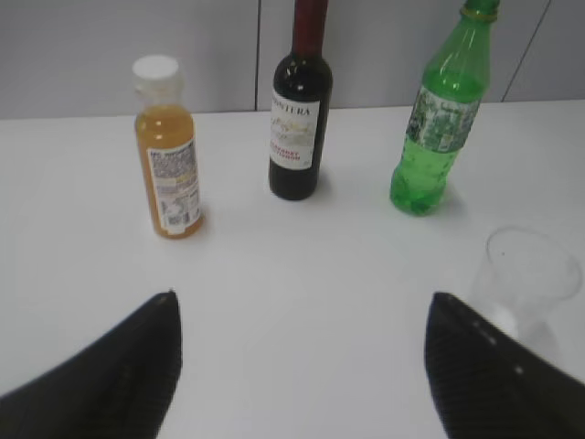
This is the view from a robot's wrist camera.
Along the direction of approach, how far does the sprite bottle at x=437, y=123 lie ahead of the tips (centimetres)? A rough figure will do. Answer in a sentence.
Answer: The gripper's remaining advance to be level with the sprite bottle at x=437, y=123 is 33 centimetres.
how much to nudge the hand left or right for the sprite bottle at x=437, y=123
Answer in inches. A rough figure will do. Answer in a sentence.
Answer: The sideways correction needed to align the end effector with the sprite bottle at x=437, y=123 is 5 inches right.
